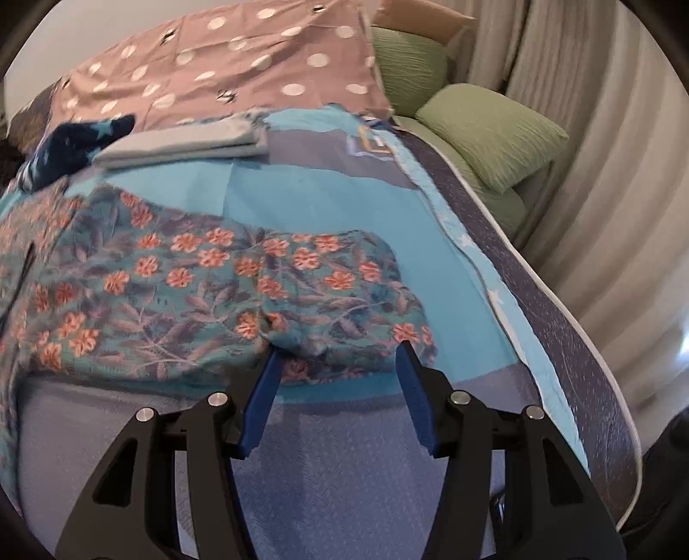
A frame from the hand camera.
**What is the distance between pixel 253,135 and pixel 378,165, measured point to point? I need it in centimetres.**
18.0 cm.

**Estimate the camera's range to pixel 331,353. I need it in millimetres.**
118 mm.

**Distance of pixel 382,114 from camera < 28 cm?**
No.

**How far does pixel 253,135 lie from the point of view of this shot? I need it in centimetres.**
25.4 cm.

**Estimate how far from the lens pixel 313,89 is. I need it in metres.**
0.664 m.

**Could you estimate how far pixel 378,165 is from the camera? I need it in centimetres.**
35.2 cm.

